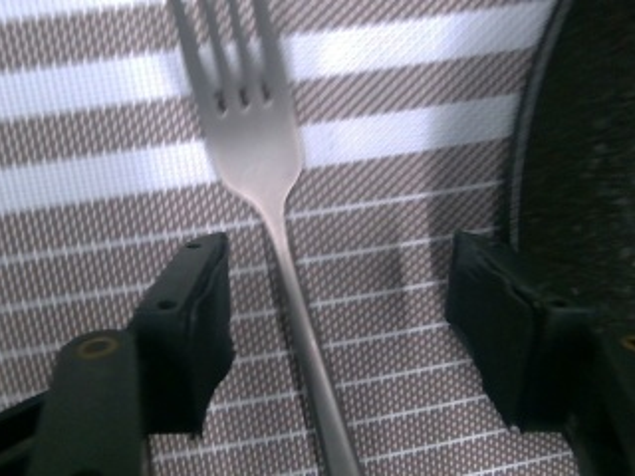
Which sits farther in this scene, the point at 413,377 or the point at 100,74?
the point at 413,377

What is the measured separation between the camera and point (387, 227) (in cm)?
12.3

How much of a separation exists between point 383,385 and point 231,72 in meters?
0.099

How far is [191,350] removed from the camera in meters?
0.067

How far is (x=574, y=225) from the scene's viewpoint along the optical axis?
112 mm

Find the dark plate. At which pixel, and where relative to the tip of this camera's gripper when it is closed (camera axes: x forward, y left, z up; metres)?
[634,169], offset (0.003, -0.078, 0.024)

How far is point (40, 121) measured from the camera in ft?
0.351

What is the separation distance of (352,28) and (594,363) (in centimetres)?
9.3

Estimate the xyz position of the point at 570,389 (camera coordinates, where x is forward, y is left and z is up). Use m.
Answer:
(0.071, -0.041, -0.025)

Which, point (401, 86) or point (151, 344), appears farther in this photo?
point (401, 86)

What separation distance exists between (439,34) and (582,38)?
33 millimetres

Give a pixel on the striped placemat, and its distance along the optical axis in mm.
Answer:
[60,149], 109 mm

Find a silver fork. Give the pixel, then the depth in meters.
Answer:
(264, 169), 0.115 meters

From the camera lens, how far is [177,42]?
108mm

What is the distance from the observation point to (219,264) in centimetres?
8.3

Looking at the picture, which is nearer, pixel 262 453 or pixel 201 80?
pixel 201 80

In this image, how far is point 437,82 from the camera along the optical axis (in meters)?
0.118

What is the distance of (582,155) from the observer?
10.9 cm

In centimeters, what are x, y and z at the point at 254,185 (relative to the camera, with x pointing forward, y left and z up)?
(11.6, 1.7, 1.4)

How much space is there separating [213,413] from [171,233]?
55 millimetres
